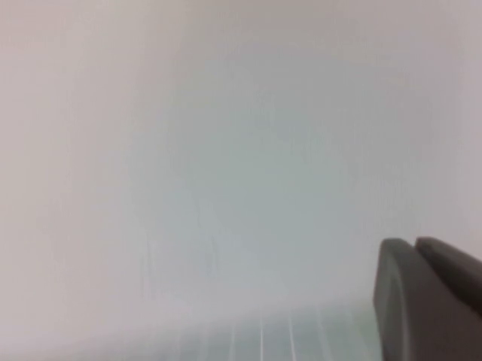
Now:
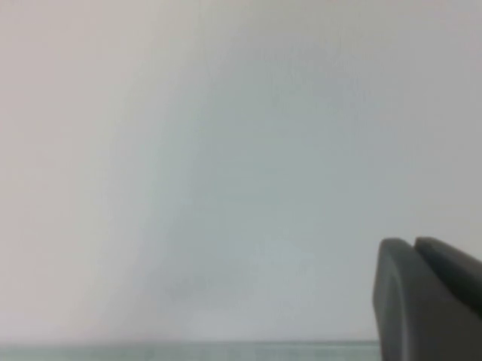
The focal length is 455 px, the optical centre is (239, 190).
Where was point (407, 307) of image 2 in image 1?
on the gripper
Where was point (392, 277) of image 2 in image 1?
on the gripper
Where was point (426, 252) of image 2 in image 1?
on the gripper
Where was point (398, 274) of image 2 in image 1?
on the gripper
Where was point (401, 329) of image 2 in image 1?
on the gripper
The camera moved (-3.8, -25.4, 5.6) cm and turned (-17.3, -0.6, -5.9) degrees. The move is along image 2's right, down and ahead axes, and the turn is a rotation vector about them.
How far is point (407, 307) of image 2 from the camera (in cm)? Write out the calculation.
Same point in image 1: it moves with the camera, so can't triangulate
Depth by eye ~ 7.7 cm
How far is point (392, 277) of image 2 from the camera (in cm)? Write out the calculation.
Same point in image 1: it moves with the camera, so can't triangulate
Depth by eye ~ 9.7 cm
